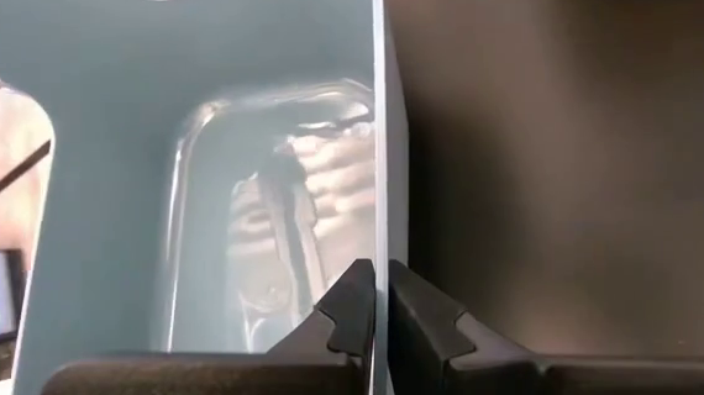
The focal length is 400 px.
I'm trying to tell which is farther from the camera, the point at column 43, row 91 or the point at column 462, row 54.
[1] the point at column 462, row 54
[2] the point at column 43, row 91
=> 1
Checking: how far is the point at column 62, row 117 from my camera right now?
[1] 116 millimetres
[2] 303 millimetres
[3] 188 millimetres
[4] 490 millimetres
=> 3
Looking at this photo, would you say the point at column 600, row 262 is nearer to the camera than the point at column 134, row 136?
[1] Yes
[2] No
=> 1
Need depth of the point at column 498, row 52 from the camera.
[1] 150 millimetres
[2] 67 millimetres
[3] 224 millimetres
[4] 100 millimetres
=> 3
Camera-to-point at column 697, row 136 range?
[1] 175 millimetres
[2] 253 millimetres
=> 1
